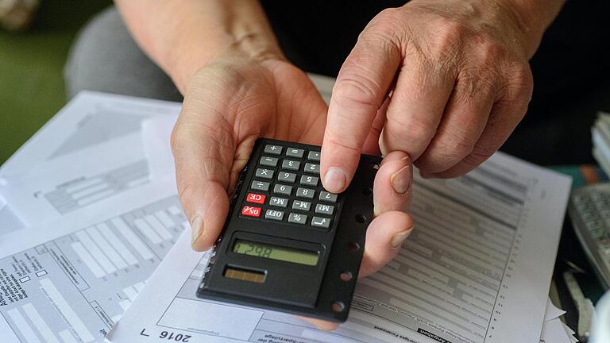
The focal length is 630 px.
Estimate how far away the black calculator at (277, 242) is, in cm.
47.3
